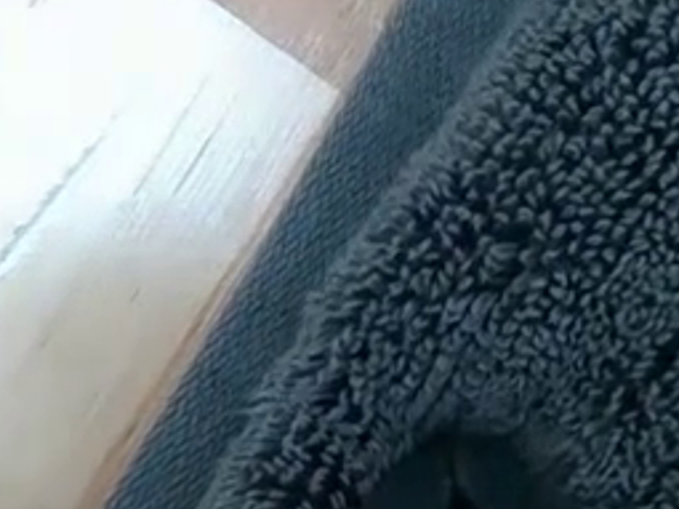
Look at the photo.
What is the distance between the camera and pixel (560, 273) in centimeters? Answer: 10.2 centimeters
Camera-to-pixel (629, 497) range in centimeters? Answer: 10.2 centimeters
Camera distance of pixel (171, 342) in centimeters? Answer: 10.4 centimeters
